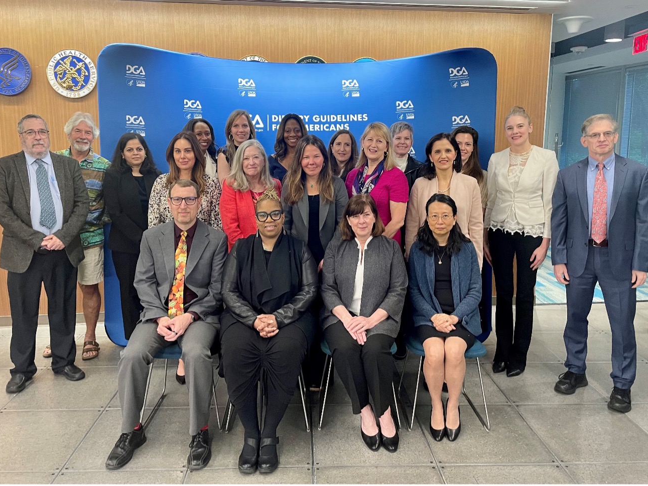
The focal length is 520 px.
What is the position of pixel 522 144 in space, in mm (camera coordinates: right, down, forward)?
(1345, -666, 3536)

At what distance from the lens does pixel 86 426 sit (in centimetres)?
299

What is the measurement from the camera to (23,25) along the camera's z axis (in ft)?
13.9

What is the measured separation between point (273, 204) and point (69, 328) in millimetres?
1861

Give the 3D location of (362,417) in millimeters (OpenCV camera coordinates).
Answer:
(210, 949, 2824)

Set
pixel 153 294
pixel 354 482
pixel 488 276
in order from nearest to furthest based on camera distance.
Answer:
pixel 354 482
pixel 153 294
pixel 488 276

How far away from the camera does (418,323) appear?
3.05 meters

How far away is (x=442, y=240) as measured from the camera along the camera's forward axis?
310 cm

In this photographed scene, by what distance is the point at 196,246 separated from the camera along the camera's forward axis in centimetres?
301

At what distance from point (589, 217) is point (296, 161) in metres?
1.84

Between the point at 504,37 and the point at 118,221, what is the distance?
3.72 meters

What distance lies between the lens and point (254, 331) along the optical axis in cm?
283

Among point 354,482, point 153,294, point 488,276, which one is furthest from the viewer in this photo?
point 488,276

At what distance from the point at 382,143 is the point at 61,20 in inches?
117

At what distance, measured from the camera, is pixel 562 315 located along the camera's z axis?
5118mm

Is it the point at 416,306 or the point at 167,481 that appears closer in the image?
the point at 167,481

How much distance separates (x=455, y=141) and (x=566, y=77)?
5.89 meters

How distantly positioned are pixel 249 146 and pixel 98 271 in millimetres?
1610

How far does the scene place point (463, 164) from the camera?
146 inches

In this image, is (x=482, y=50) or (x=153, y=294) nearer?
(x=153, y=294)

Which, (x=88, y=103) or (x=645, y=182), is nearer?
(x=645, y=182)

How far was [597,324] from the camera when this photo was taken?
4.83 metres

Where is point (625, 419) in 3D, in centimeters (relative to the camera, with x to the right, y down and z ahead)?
(179, 105, 311)
